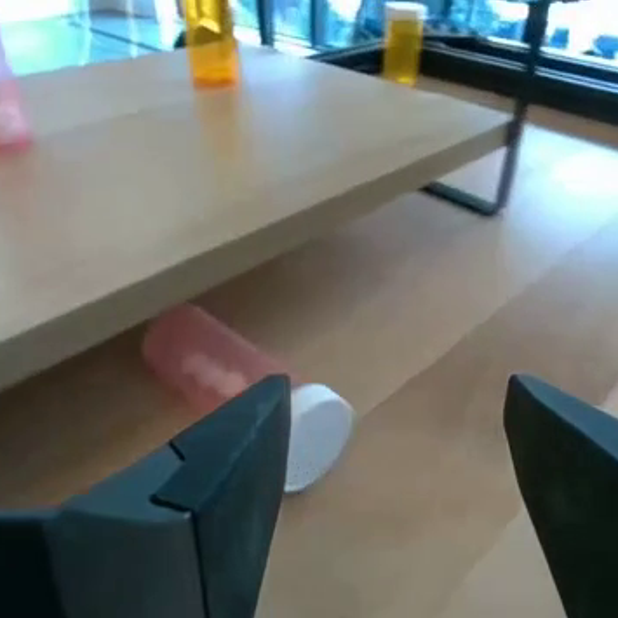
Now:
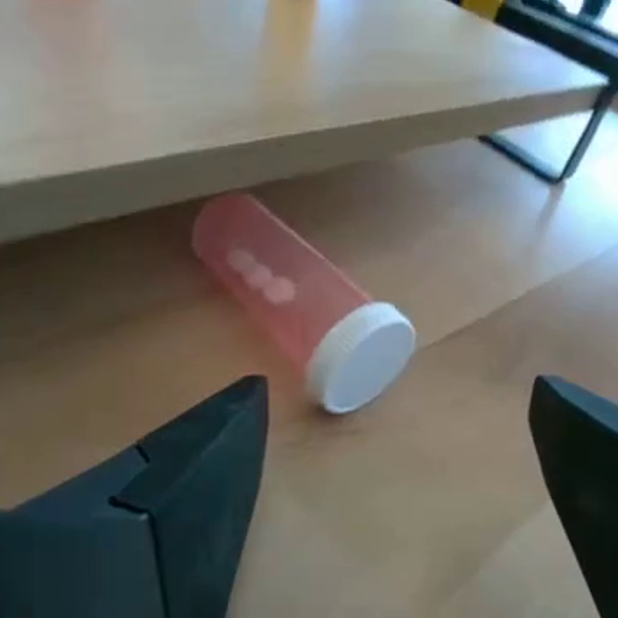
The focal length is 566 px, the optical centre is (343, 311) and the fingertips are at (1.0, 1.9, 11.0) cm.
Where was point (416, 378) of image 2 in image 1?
[365, 443]
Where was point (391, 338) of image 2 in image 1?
[324, 417]
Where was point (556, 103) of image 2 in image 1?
[468, 149]
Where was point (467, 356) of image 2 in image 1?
[415, 407]
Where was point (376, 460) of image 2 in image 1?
[335, 530]
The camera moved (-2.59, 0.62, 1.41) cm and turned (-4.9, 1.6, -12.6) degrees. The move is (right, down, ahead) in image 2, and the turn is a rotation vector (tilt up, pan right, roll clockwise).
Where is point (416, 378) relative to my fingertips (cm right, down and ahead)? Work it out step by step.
Same point in image 1: (365, 443)
Lens distortion: small
Without the rotation = (365, 443) rotated by (4.9, -1.6, 12.6) degrees = (325, 393)
Parallax in x = 325 - 416 = -91 px
Pixels from centre = 325 - 343 = -18 px
Depth = (focal length * move right - pixels from centre * move ahead) / parallax = (566 * (-2.59) - (-18) * 1.41) / (-91) = (-1465.94 - (-25.38)) / (-91) = -1440.56 / (-91) = 15.8 cm
Right of the camera = (x - centre x) * depth / focal length = (416 - 343) * 15.8 / 566 = 2.0 cm
Down from the camera = (y - centre y) * depth / focal length = (378 - 311) * 15.8 / 566 = 1.9 cm
From the fingertips = (right, down, depth) - fingertips = (2.0, 1.9, 15.8) - (1.0, 1.9, 11.0) = (1.0, 0.0, 4.8) cm
Between the fingers? no
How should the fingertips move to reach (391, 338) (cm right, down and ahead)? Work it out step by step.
Same point in image 1: (324, 417)
Lens distortion: small
Without the rotation = (324, 417) rotated by (4.9, -1.6, 12.6) degrees = (291, 360)
Parallax in x = 291 - 391 = -100 px
Pixels from centre = 291 - 343 = -52 px
Depth = (focal length * move right - pixels from centre * move ahead) / parallax = (566 * (-2.59) - (-52) * 1.41) / (-100) = (-1465.94 - (-73.32)) / (-100) = -1392.62 / (-100) = 13.9 cm
Right of the camera = (x - centre x) * depth / focal length = (391 - 343) * 13.9 / 566 = 1.2 cm
Down from the camera = (y - centre y) * depth / focal length = (338 - 311) * 13.9 / 566 = 0.7 cm
From the fingertips = (right, down, depth) - fingertips = (1.2, 0.7, 13.9) - (1.0, 1.9, 11.0) = (0.2, -1.2, 2.9) cm
Between the fingers? no
